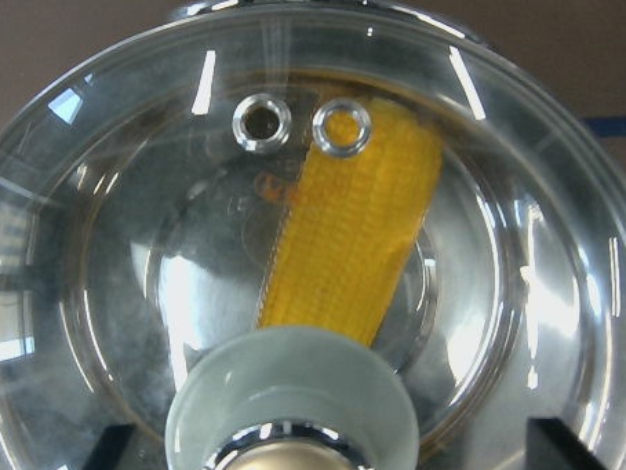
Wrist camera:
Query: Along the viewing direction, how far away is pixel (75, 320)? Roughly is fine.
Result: The camera is 244mm from pixel (75, 320).
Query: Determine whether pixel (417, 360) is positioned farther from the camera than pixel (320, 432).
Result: yes
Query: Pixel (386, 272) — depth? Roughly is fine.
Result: It's about 245mm away.
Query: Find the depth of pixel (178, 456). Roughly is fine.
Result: Roughly 171mm from the viewpoint.
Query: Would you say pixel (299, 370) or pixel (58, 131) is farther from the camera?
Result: Pixel (58, 131) is deeper.
